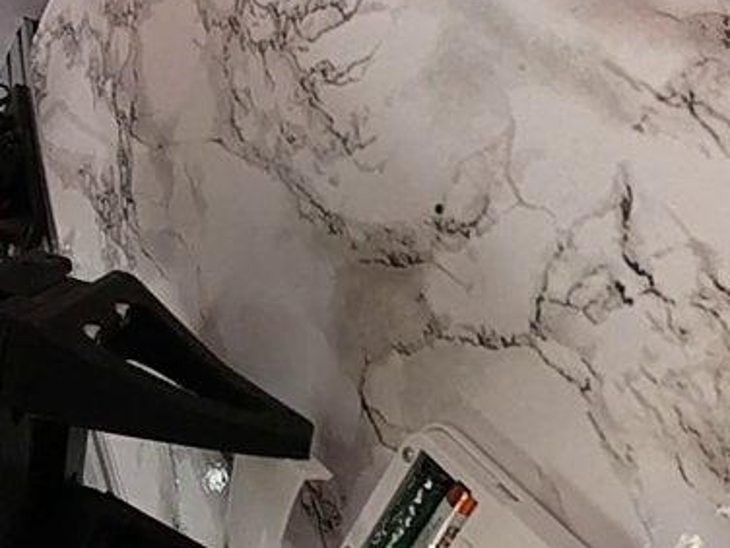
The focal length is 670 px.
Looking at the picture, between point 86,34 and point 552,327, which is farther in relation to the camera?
point 86,34

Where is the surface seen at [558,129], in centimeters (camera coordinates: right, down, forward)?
(5.0, -3.9, 16.9)

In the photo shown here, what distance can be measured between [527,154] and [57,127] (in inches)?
14.97

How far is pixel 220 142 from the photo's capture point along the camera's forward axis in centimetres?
27.9

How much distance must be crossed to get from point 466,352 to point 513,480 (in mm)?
37

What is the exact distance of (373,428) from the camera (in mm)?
195

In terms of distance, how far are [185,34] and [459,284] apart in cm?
22.3

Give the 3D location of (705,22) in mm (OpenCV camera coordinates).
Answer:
(83, -64, 144)

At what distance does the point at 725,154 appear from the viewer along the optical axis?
137mm

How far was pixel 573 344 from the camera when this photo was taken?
0.513ft

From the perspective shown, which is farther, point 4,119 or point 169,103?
point 4,119

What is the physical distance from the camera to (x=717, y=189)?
5.40 inches

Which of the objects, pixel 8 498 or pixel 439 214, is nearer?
pixel 8 498

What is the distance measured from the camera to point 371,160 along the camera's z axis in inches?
8.43

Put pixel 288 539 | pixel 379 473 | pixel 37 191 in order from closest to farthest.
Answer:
pixel 379 473 < pixel 288 539 < pixel 37 191

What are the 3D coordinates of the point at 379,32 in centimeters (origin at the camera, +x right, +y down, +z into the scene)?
(0.5, -8.4, 22.2)

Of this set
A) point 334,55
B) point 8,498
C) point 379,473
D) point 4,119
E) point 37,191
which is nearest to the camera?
point 8,498

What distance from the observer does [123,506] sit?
0.207m

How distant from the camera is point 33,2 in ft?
1.890

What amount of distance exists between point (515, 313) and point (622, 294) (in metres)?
0.030

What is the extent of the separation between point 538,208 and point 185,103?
0.200m

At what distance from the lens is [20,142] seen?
1.537 ft

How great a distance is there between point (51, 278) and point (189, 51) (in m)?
0.179
